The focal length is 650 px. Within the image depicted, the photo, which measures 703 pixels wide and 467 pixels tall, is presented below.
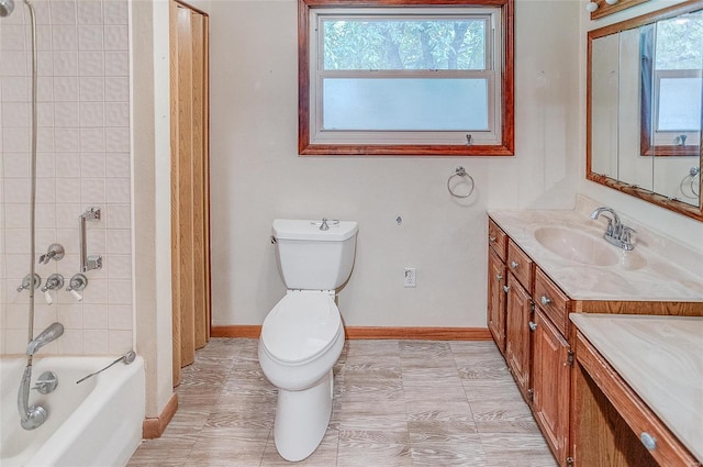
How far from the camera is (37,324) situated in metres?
2.58

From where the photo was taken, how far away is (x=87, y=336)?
8.67 ft

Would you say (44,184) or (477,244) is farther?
(477,244)

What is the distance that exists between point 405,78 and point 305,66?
1.88ft

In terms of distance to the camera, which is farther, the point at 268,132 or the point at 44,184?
the point at 268,132

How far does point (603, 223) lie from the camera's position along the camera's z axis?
324 cm

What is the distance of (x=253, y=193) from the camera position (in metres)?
3.79

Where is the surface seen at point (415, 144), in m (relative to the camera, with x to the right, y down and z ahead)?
(0.37, -0.51, 3.74)

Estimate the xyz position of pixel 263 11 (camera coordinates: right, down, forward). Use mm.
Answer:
(-499, -1251, 3656)

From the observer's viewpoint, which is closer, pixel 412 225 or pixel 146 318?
pixel 146 318

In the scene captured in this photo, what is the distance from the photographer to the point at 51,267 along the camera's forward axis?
8.43 feet

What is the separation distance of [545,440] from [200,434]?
1.44 m

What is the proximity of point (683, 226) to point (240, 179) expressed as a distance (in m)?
2.34

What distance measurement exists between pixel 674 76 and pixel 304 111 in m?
1.94

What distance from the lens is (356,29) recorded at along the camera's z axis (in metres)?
3.72

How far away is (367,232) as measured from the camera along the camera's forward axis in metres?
3.81

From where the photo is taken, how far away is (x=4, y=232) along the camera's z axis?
2512 mm

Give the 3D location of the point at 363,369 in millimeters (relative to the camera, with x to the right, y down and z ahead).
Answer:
(62, 726, 3457)

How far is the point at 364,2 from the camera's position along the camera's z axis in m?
3.65

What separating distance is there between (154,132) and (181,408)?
127 centimetres

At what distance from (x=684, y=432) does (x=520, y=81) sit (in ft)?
8.82
